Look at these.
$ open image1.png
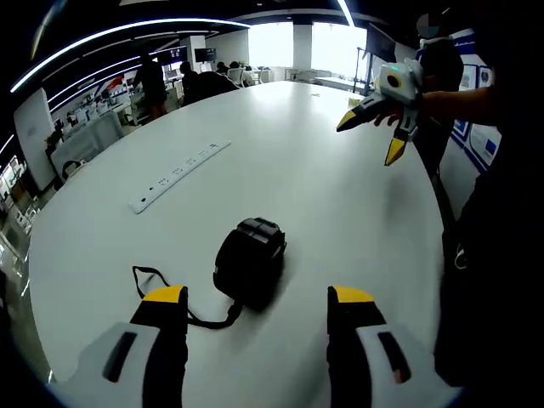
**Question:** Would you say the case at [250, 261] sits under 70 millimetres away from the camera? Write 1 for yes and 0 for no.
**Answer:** 0

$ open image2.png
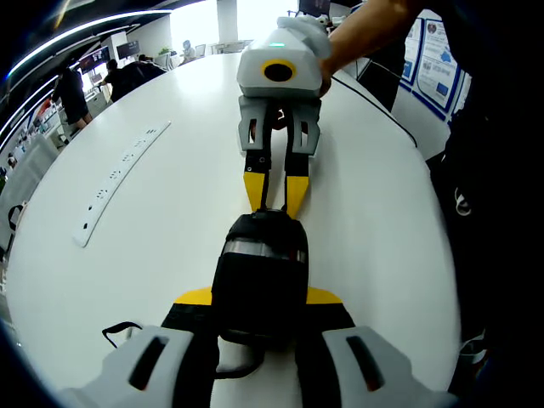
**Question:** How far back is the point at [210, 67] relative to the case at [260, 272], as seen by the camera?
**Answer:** It's 674 millimetres deeper.

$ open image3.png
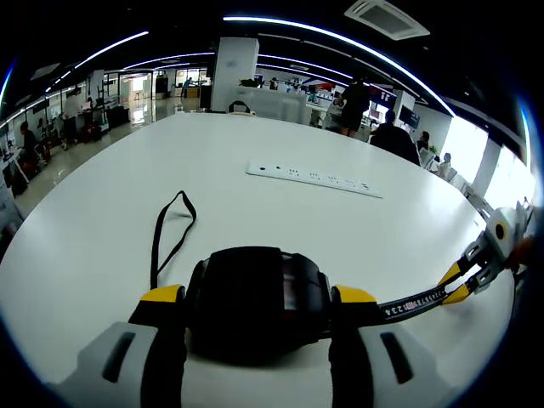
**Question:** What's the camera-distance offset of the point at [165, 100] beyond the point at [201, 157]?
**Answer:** by 4013 millimetres

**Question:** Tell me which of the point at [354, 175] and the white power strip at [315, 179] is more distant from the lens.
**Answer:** My answer is the point at [354, 175].

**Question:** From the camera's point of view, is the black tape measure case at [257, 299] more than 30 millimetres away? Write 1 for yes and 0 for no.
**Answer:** 1

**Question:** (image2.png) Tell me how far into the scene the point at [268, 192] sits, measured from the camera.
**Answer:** Estimated at 207 millimetres.

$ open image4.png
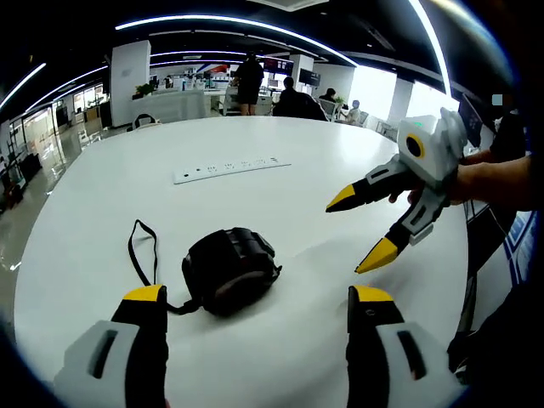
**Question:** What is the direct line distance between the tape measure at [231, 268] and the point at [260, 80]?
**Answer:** Approximately 3003 millimetres.

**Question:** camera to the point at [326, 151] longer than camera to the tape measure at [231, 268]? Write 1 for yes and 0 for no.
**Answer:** 1

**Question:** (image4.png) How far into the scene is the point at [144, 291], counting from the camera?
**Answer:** Somewhere near 77 millimetres.

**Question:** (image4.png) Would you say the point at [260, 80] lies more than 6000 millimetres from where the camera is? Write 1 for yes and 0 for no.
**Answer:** 0

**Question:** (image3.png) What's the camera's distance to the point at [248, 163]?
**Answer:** Roughly 347 millimetres from the viewpoint.

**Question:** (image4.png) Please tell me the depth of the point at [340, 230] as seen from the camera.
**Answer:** The depth is 291 millimetres.

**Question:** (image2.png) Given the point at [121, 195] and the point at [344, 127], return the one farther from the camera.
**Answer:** the point at [344, 127]

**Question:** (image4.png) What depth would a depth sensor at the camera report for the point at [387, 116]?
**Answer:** I'd say 4128 millimetres.

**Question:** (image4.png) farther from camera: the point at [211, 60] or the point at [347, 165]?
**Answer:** The point at [211, 60], it's more distant.

